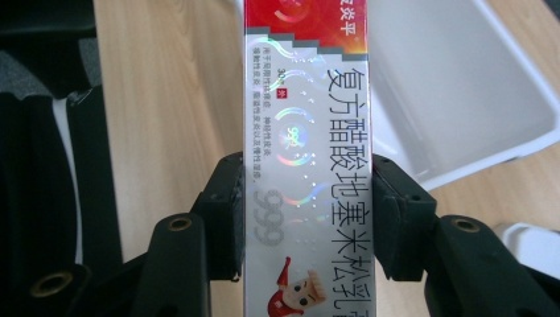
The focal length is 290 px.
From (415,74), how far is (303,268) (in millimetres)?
290

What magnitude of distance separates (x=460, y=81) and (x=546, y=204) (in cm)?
18.1

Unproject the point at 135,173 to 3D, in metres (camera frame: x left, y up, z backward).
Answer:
(0.144, -0.016, -0.287)

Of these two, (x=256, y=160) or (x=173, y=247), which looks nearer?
(x=173, y=247)

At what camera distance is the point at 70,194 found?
0.33m

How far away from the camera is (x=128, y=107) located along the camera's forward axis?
0.31 metres

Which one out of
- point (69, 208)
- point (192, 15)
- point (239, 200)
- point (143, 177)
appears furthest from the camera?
point (192, 15)

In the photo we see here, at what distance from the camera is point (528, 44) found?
387 millimetres

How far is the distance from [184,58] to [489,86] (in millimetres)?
306

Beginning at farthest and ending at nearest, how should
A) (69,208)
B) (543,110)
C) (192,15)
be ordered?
(192,15) > (69,208) > (543,110)

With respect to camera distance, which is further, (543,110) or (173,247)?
(543,110)

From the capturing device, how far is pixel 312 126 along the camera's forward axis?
87 millimetres

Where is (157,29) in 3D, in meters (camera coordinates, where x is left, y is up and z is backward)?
(0.148, 0.157, -0.348)

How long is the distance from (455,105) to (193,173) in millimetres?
261

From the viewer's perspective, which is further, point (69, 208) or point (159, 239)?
point (69, 208)

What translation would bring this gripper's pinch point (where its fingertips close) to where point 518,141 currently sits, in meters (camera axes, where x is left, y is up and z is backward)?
(-0.169, 0.019, -0.099)

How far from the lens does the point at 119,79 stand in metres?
0.32

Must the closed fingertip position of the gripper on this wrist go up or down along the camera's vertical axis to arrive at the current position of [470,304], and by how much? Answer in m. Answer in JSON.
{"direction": "down", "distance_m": 0.019}

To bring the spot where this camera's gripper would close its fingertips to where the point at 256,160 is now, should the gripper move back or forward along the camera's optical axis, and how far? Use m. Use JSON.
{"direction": "back", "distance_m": 0.025}

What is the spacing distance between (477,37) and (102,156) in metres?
0.41

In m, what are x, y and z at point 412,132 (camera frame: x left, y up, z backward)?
(-0.149, 0.028, -0.319)

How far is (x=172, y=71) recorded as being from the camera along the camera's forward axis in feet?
1.08

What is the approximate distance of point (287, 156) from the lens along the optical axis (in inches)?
3.41

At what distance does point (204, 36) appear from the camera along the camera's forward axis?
1.146 feet

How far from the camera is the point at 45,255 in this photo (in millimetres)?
308

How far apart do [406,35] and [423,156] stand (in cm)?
13.0

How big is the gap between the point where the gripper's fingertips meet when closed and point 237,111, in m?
0.22
